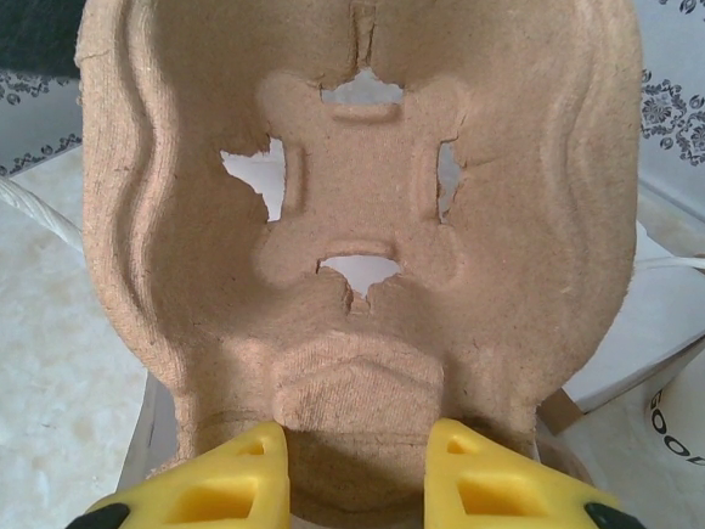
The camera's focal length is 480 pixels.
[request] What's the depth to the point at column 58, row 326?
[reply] roughly 44.5 centimetres
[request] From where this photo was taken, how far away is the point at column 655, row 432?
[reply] roughly 38.6 centimetres
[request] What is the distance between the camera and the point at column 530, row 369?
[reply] roughly 9.0 centimetres
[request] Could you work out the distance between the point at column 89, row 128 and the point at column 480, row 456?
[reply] roughly 8.7 centimetres
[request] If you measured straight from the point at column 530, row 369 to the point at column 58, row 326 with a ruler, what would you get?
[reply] roughly 47.2 centimetres
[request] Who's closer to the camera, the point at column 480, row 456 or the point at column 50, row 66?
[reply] the point at column 480, row 456
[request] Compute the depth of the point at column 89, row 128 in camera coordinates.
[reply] roughly 8.5 centimetres
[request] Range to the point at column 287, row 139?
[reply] roughly 12.8 centimetres
